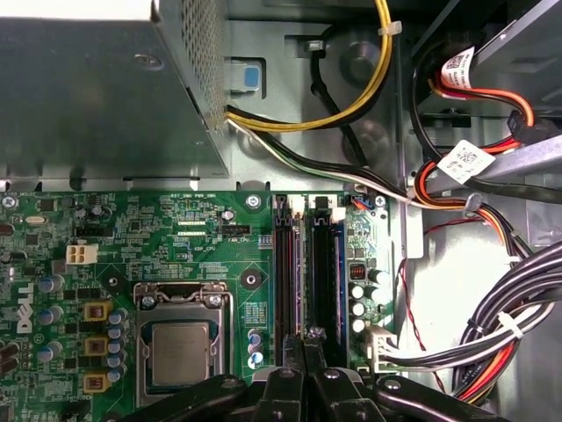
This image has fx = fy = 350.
<question>Can you tell if the blue label @ (252, 77) is more than 10 cm away from the camera?</question>
<answer>Yes</answer>
<question>Is the power supply box @ (97, 98) less than 3 cm out from the lens?</question>
<answer>No</answer>
<question>How far from the camera would you say the CPU socket @ (180, 346) is (cm)? Reply in plain English.</question>
<answer>The distance from the camera to the CPU socket @ (180, 346) is 18.3 cm.</answer>
<question>Could you estimate how far the green motherboard @ (201, 237) is from the camera (cm)? Reply in plain English.</question>
<answer>The depth at the green motherboard @ (201, 237) is 19.4 cm.</answer>
<question>camera to pixel (272, 151) distance pls
Report lengths in cm. Reply in plain English.</question>
<answer>The camera is separated from pixel (272, 151) by 19.1 cm.</answer>
